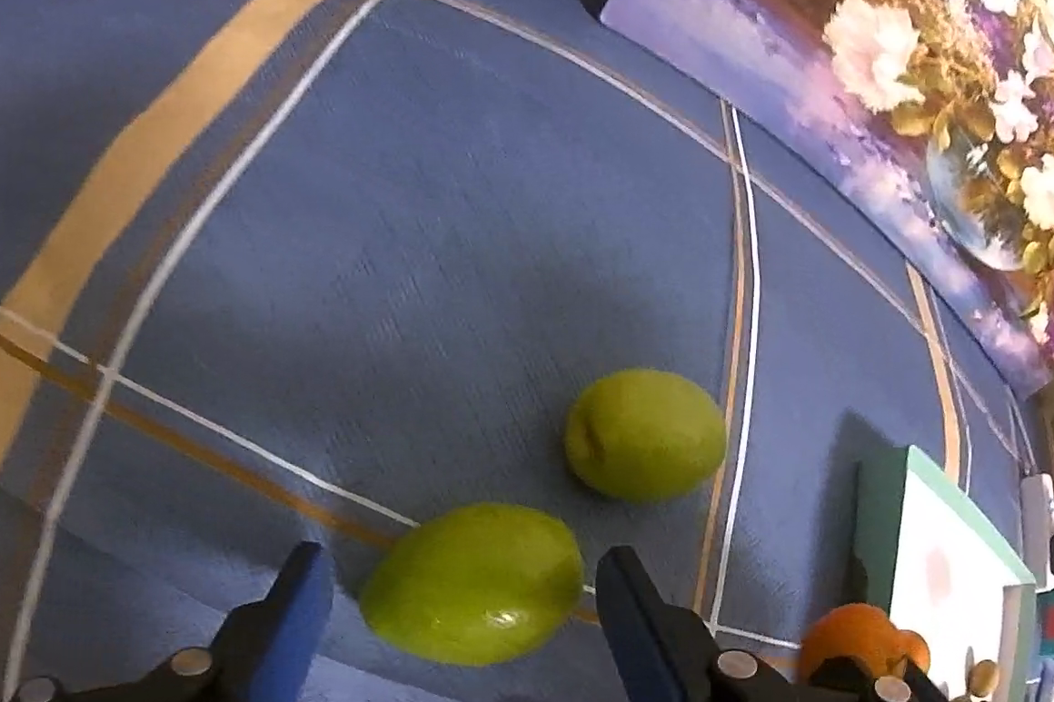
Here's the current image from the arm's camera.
Taking its longest dimension, the green fruit at [479, 584] measures about 2.0 inches.
